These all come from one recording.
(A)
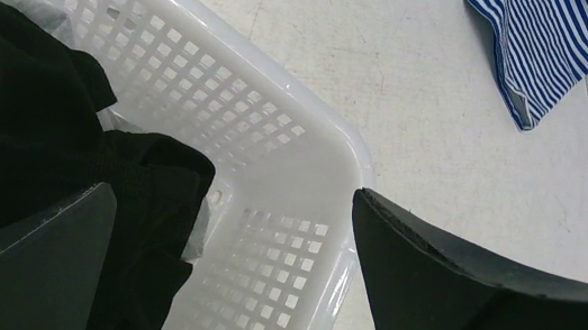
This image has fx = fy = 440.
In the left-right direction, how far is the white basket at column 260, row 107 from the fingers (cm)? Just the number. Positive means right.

1.1

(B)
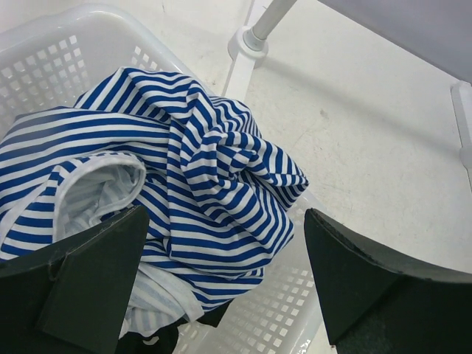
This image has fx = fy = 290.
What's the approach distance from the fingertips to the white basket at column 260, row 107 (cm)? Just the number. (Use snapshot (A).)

8.6

